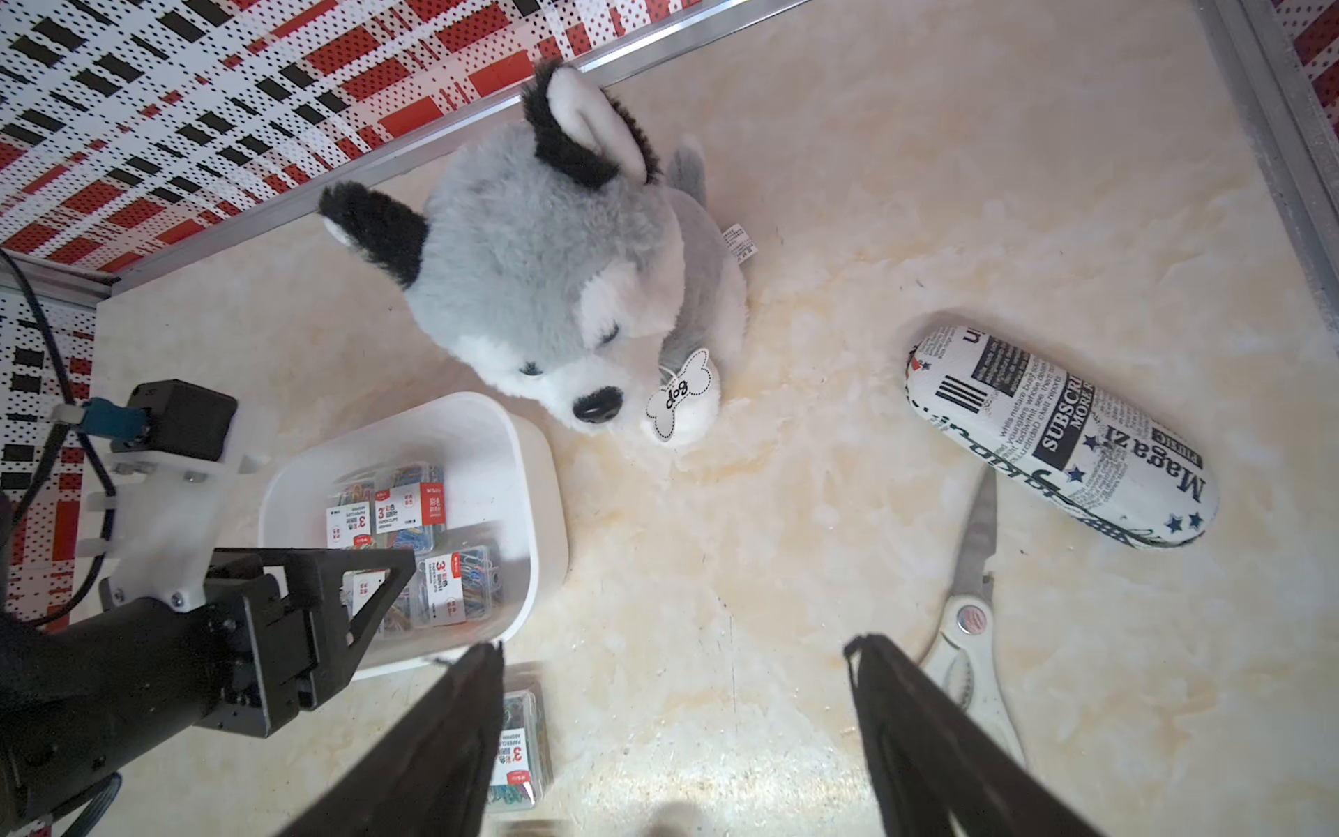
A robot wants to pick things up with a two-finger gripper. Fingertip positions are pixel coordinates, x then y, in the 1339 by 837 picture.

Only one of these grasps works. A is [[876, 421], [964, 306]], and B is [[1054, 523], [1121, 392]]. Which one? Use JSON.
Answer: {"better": "B", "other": "slips"}

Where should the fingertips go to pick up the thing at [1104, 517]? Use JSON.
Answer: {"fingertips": [[997, 495], [1079, 364]]}

